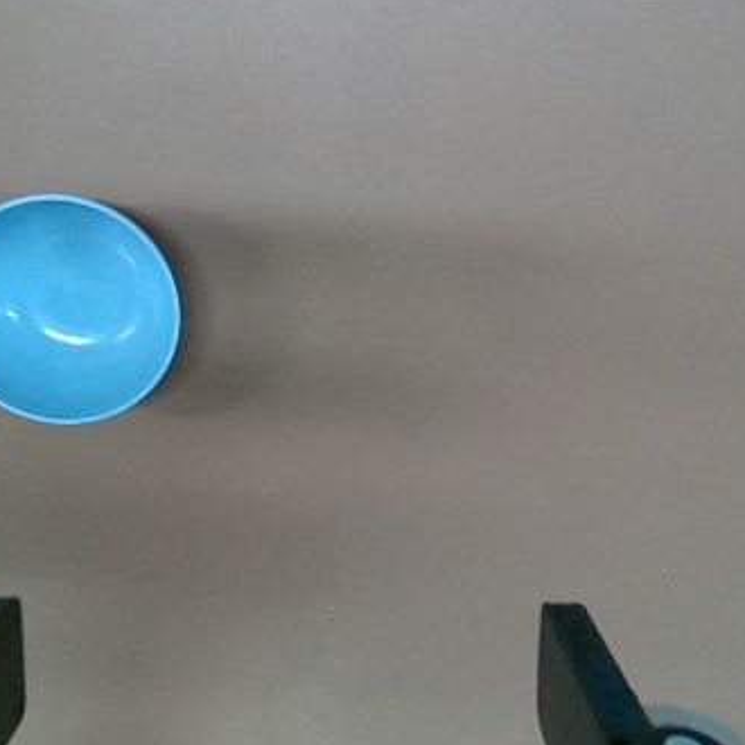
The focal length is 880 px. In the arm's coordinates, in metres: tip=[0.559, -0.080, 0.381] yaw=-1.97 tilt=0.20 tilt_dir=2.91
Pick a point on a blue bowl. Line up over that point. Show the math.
Blue bowl: pixel (55, 290)
Where the gripper would land: (301, 210)
Offset right in the image ≈ -0.151 m
Offset up in the image ≈ -0.043 m
Image right, in the arm's axes = (cos(yaw), sin(yaw)) = (cos(-1.97), sin(-1.97)) = (-0.389, -0.921)
Image up, in the arm's axes = (-sin(yaw), cos(yaw)) = (0.921, -0.389)
Move = offset right × image right + offset up × image up = -0.151 × (-0.389, -0.921) + (-0.043) × (0.921, -0.389) = (0.019, 0.156) m
Target = tip + move = (0.559, -0.080) + (0.019, 0.156) = (0.578, 0.076) m
Distance to move = √(0.019² + 0.156²) = 0.157 m
Already lined up (within 0.02 m)? 0.157 ≥ 0.02, so no
